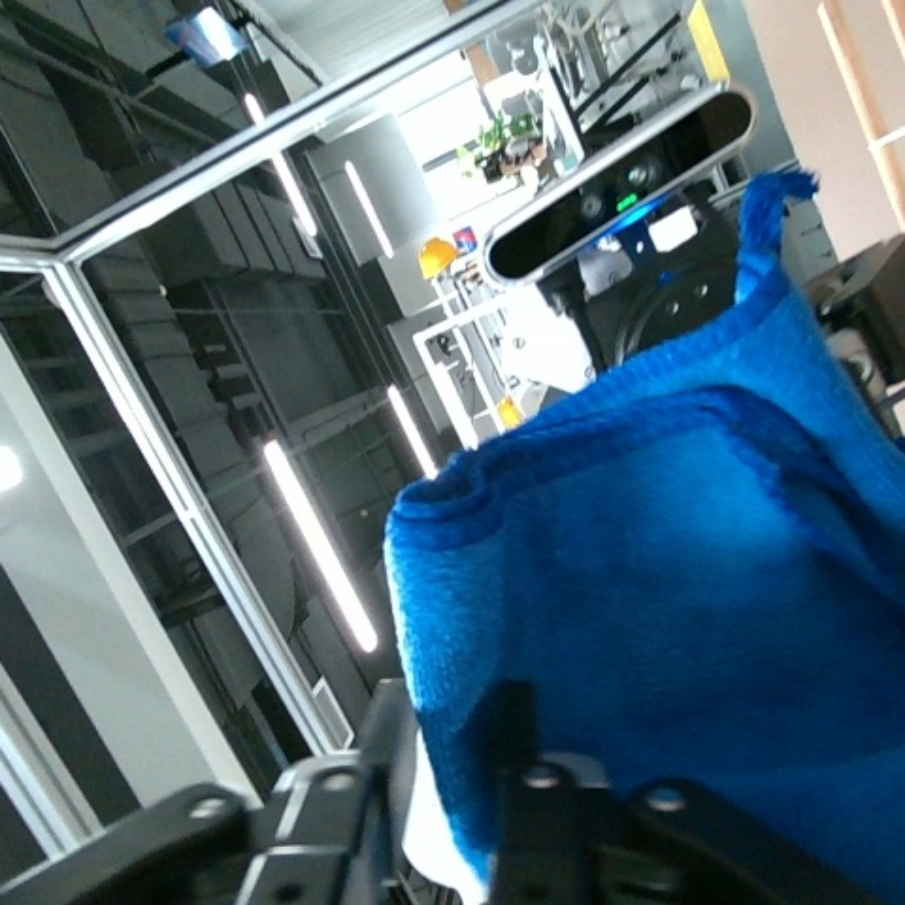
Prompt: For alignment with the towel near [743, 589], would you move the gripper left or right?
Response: Right

